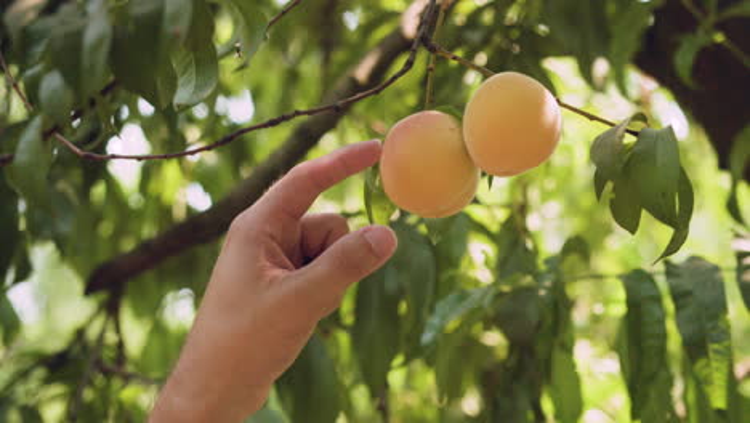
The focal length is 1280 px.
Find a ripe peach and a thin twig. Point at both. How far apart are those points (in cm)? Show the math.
Ripe peach: pixel (428, 165), depth ≈ 71.2 cm
Thin twig: pixel (489, 74), depth ≈ 71.4 cm
Offset in the image plane ≈ 6.2 cm
Depth offset = 71.4 − 71.2 = 0.2 cm
Distance = √(offset in the image plane² + depth offset²) = √(6.2² + 0.2²) = 6.2 cm
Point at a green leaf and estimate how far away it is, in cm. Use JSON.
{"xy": [704, 324], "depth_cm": 88.7}
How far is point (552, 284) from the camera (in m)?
0.99
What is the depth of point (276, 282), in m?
0.73
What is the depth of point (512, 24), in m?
1.07
